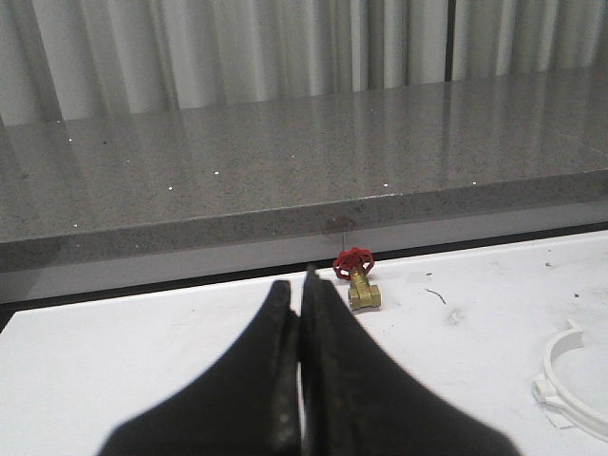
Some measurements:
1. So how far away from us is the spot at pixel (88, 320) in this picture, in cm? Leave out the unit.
55.6
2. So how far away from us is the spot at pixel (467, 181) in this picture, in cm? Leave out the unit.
60.5
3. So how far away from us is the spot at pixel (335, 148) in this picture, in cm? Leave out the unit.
77.7
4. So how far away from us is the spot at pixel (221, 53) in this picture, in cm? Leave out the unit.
114.8
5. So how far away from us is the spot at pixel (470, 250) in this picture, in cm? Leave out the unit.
63.1
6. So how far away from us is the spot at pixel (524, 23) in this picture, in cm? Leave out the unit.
121.7
